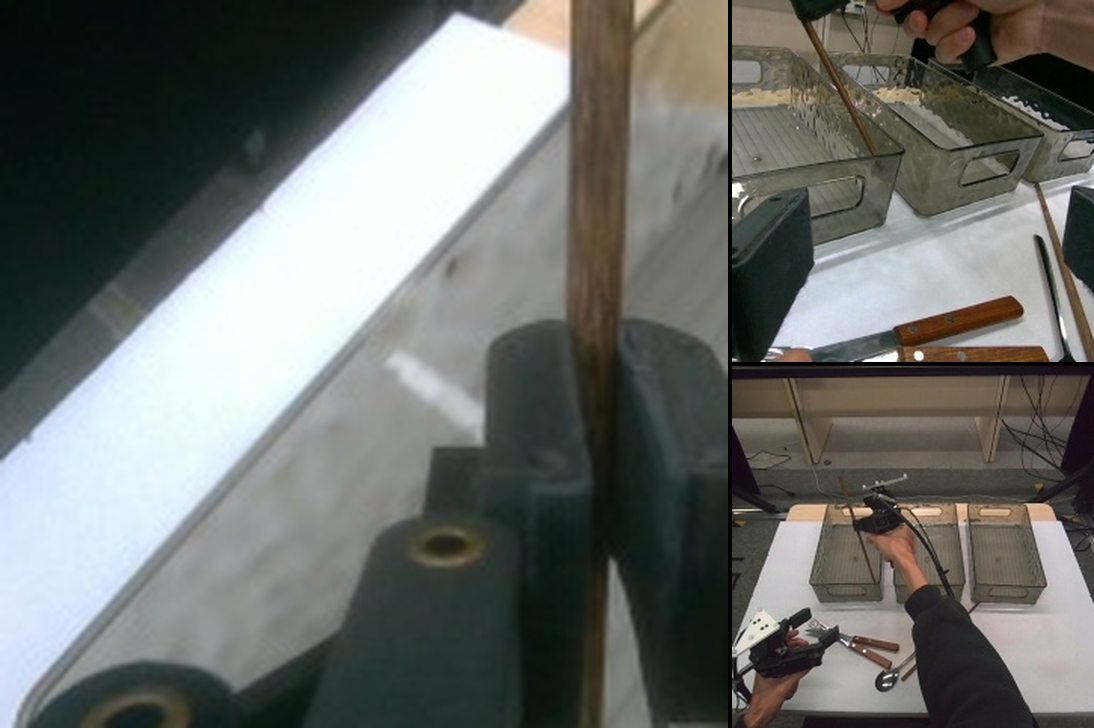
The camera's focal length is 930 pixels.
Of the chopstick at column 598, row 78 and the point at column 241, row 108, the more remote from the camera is the point at column 241, row 108.
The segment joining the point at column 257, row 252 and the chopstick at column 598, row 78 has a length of 294 mm.
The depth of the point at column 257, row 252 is 374 mm.
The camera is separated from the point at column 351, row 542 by 261 mm.
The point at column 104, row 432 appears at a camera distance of 357 mm.
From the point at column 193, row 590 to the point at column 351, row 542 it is 49 mm.
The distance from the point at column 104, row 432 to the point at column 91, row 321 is 1062 mm.
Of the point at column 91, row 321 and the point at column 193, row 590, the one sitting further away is the point at column 91, row 321.
